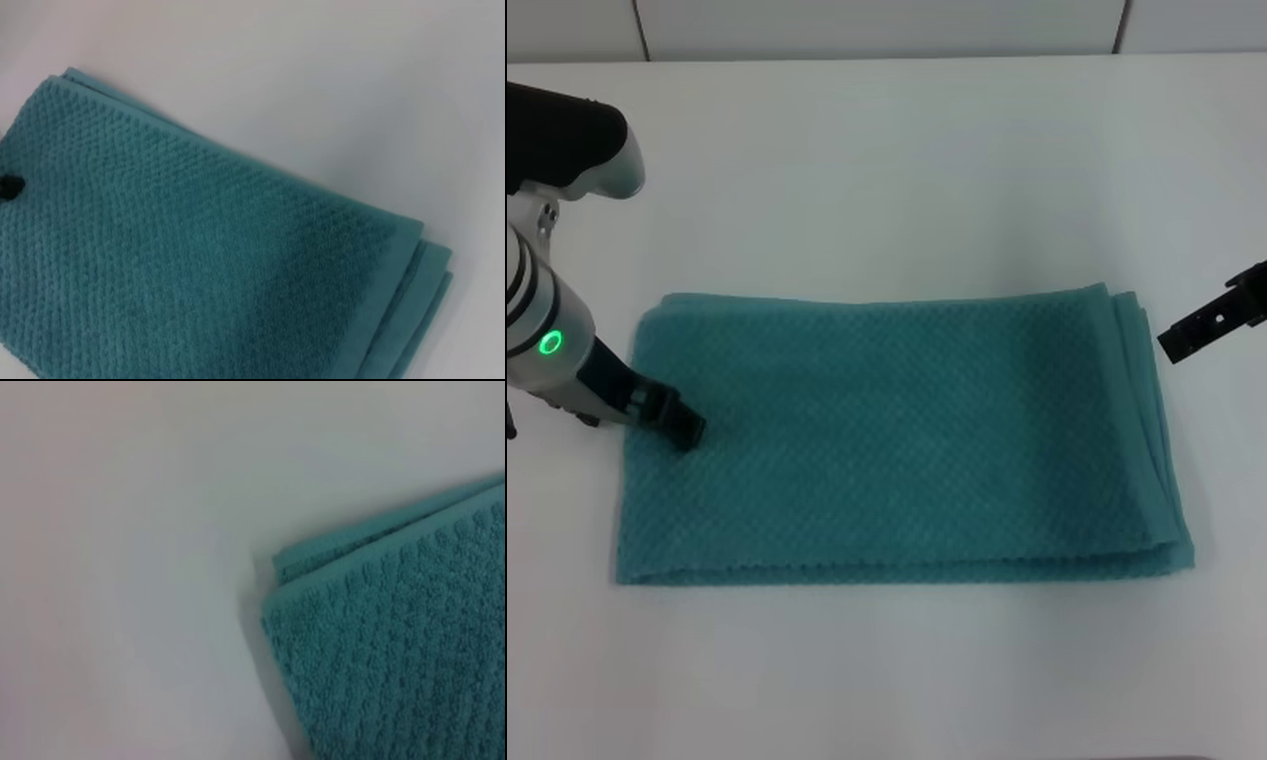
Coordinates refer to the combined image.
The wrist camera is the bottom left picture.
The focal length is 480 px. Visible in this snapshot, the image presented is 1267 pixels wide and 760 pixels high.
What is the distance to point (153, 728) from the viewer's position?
0.637 feet

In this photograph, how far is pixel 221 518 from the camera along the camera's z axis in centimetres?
19.8

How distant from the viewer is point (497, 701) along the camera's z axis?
0.604 ft

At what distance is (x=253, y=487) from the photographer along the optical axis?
19.8 cm

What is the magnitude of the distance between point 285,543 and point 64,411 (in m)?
0.108

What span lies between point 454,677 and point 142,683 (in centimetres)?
12.2

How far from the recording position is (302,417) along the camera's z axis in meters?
0.199

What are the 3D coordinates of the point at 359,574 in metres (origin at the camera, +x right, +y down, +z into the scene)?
(0.042, 0.000, 0.188)

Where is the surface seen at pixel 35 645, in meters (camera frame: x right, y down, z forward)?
(-0.088, 0.028, 0.199)

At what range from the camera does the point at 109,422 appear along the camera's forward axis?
0.203 meters

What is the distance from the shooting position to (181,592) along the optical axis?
19.7 cm

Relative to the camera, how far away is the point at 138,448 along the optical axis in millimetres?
202

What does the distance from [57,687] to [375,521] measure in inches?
5.70

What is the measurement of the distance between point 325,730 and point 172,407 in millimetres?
144
